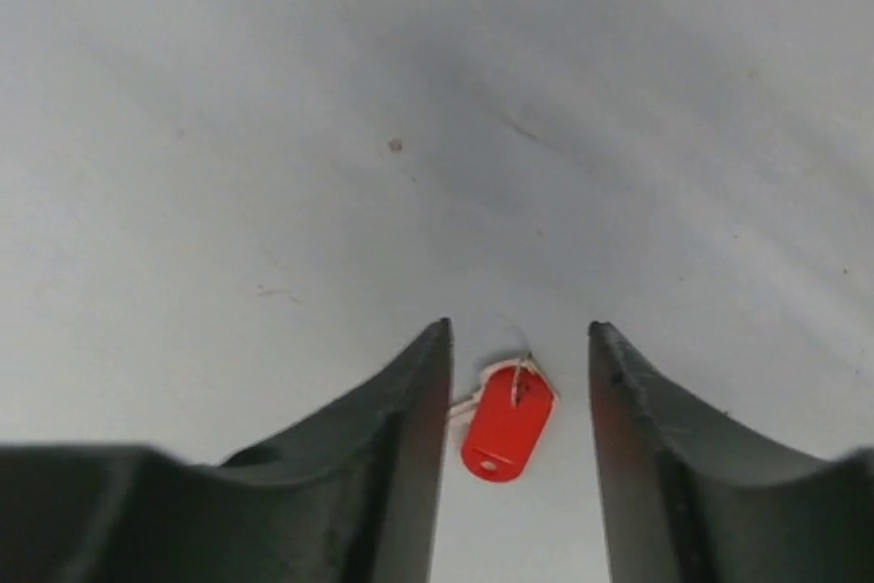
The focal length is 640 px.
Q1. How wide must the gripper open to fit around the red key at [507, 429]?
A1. 28 mm

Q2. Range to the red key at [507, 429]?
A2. 204 mm

